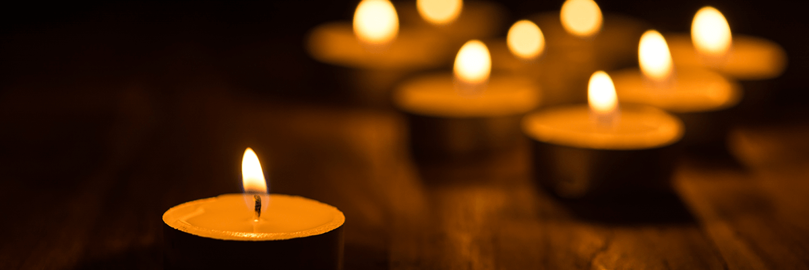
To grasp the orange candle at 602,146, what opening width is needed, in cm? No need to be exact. 4 centimeters.
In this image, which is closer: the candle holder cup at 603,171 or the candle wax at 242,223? The candle wax.
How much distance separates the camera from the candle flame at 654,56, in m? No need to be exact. 0.35 meters.
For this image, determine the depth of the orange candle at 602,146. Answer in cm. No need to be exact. 30 centimeters.
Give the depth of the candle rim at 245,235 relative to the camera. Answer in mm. 238 millimeters.
